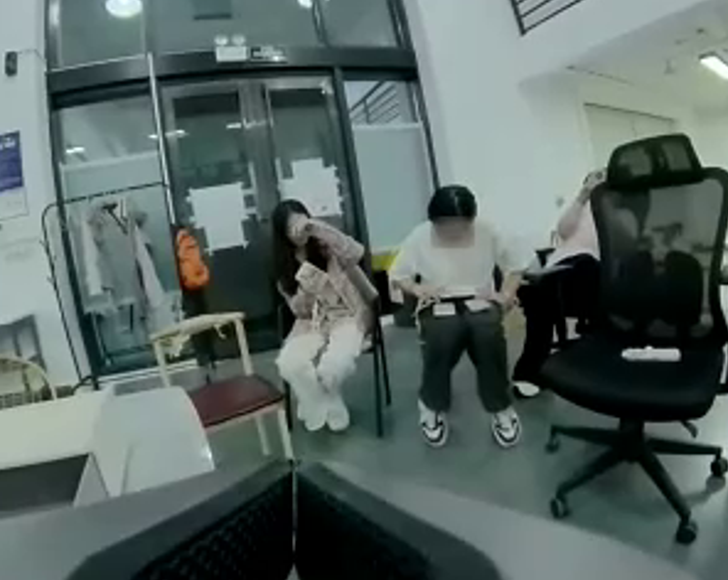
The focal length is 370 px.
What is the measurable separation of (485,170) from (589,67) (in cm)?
214.6

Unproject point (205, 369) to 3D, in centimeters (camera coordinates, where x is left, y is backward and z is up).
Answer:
(128.3, -282.5, -66.7)

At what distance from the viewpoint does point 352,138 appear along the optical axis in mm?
3256

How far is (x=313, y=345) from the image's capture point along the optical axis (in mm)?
1567

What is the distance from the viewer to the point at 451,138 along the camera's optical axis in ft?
11.059

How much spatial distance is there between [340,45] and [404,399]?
3111 millimetres

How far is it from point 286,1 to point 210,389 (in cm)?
356.3

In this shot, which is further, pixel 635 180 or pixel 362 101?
pixel 362 101

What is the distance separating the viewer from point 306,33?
121.00 inches

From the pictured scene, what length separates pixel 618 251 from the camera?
1260 mm

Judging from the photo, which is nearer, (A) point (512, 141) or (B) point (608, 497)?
(B) point (608, 497)

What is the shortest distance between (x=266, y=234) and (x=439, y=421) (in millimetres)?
2169

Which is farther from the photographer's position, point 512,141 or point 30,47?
point 512,141

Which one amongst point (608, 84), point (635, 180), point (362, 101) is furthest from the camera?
point (608, 84)

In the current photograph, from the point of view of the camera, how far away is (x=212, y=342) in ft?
9.625

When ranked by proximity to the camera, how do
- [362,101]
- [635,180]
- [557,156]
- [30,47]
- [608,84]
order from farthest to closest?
[608,84] → [557,156] → [362,101] → [30,47] → [635,180]

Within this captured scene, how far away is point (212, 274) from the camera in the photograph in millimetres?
2909

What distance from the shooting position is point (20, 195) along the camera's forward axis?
196.2 cm

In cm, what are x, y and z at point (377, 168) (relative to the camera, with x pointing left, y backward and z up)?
(-14.6, -346.8, 115.8)

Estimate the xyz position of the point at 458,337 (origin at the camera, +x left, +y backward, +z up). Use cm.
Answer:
(-34.7, -135.8, -17.4)

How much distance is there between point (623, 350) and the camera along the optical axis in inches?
44.76

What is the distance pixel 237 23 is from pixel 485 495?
12.602 ft

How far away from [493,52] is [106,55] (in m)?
3.760
